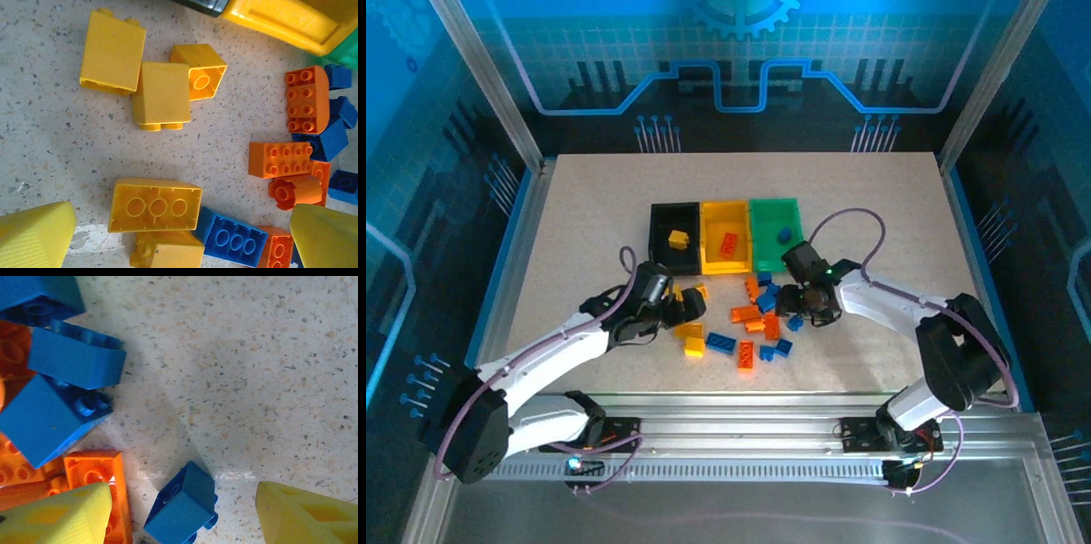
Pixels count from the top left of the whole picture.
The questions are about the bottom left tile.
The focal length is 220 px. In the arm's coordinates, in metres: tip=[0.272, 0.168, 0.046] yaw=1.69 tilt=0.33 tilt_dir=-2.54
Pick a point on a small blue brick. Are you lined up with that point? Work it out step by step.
Small blue brick: at (180, 502)
Spot straight below the gripper: (186, 481)
Error right in the image: about -0.002 m
Error up in the image: about -0.008 m
Image right, in the arm's axes = (cos(yaw), sin(yaw)) = (cos(1.69), sin(1.69)) = (-0.119, 0.993)
Image up, in the arm's axes = (-sin(yaw), cos(yaw)) = (-0.993, -0.119)
Move = error right * image right + error up * image up = -0.002 * (-0.119, 0.993) + (-0.008) * (-0.993, -0.119) = (0.008, -0.001) m
Target = tip + move = (0.272, 0.168) + (0.008, -0.001) = (0.280, 0.167) m
Distance to move = sqrt(0.008^2 + (-0.001)^2) = 0.008 m
Lined up (within 0.02 m)? 0.008 < 0.02, so yes
